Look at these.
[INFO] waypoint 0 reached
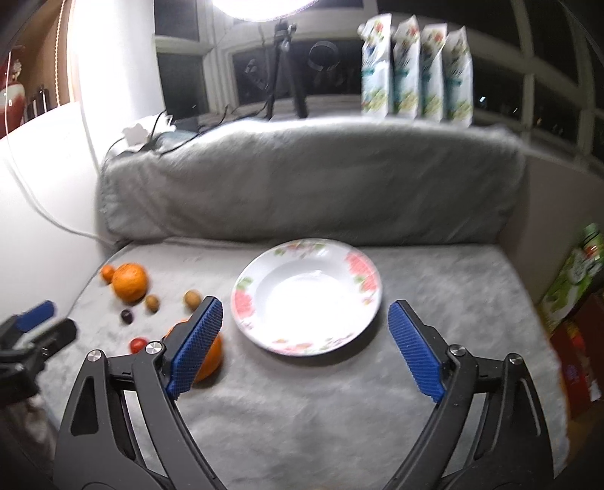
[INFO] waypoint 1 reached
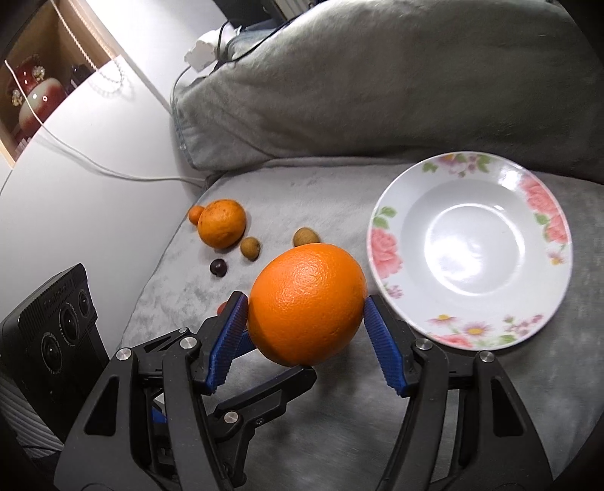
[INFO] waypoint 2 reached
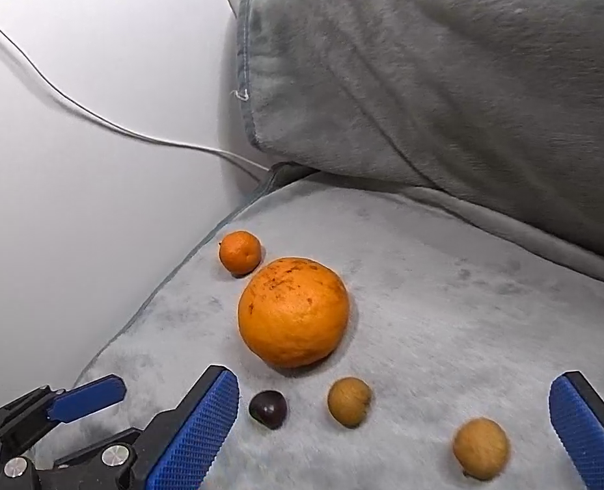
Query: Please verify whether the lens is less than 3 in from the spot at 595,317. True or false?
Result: false
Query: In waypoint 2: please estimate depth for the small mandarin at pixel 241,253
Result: Looks like 13.2 in.
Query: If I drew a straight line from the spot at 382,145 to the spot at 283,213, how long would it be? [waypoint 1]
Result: ~6.0 in
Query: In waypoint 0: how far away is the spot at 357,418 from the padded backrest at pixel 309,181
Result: Looks like 11.5 in.
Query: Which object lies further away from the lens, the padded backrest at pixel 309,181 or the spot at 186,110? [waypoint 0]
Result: I'd go with the spot at 186,110.
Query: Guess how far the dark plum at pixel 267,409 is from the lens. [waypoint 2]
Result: I'd say 8.9 in.
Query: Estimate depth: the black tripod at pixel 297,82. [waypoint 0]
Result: Approximately 13.3 in.
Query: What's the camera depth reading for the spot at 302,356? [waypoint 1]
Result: Somewhere near 4.1 in.
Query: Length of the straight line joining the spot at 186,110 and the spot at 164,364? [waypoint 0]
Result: Somewhere around 41.4 in.
